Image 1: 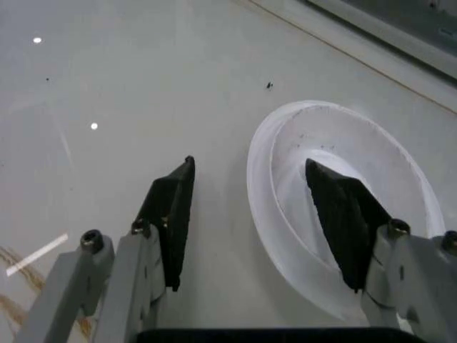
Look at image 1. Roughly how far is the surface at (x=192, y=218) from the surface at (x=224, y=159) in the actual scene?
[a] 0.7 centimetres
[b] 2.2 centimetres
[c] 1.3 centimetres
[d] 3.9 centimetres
d
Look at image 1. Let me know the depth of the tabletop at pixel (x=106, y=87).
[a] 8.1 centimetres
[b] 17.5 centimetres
b
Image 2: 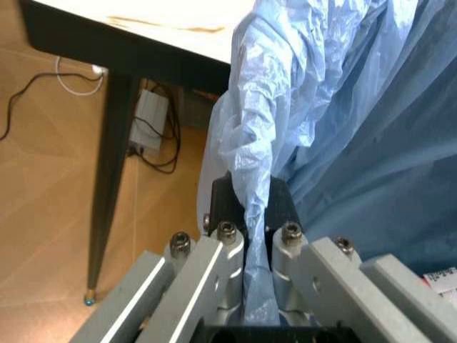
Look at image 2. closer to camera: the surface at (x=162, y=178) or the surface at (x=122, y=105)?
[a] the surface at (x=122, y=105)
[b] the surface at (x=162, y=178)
a
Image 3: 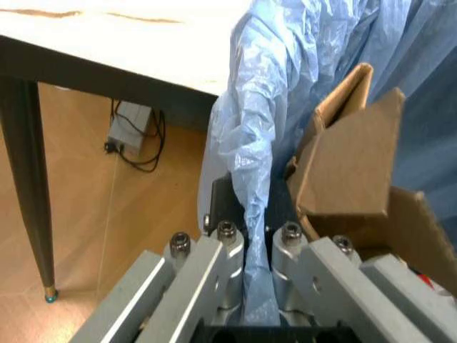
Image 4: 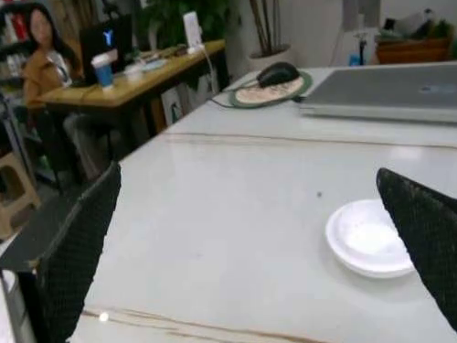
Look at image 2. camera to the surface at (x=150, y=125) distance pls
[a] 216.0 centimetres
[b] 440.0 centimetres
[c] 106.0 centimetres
c
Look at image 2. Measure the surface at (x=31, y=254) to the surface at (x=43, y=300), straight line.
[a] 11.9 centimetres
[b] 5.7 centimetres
a
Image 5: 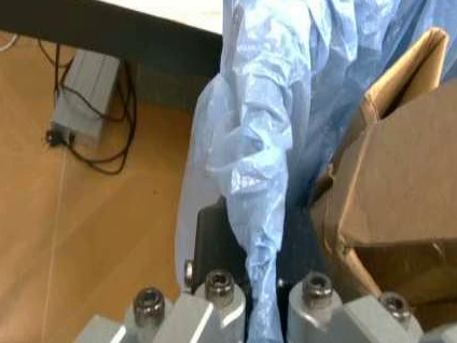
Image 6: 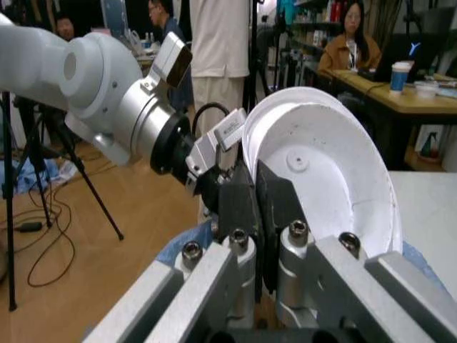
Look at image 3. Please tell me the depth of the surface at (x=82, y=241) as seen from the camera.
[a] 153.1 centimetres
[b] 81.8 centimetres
b
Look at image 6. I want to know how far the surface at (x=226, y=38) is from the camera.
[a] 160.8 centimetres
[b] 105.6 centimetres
b
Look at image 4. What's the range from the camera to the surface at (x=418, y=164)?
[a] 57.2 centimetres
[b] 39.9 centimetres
b
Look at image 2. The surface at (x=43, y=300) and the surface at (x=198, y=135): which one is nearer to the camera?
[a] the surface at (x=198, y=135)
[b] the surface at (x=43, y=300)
b
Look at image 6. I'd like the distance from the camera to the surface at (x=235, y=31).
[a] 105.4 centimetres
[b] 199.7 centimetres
a
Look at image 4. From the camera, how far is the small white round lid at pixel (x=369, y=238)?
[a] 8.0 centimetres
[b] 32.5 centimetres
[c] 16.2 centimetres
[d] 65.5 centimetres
b
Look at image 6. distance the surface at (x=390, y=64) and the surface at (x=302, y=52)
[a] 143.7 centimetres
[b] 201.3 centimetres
b
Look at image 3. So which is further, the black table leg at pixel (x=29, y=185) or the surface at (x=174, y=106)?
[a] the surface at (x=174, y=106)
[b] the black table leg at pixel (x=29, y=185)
b
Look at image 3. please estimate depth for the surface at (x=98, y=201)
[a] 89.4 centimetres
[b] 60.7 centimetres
a
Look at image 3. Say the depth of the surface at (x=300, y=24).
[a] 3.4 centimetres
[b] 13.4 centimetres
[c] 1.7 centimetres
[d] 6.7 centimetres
b
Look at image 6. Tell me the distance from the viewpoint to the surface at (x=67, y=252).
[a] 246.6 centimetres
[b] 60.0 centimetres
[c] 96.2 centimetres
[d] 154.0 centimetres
d
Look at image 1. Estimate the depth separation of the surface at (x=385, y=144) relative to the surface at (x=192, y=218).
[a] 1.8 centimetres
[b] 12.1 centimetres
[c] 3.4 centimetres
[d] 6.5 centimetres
c
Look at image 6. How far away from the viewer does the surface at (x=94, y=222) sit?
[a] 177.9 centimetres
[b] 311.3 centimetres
a
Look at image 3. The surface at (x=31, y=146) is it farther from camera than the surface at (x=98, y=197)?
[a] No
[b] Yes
a
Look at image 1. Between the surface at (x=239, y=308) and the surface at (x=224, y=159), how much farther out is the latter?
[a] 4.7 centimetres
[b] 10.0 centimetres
a
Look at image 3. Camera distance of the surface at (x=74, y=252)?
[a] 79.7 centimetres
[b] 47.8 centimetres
a
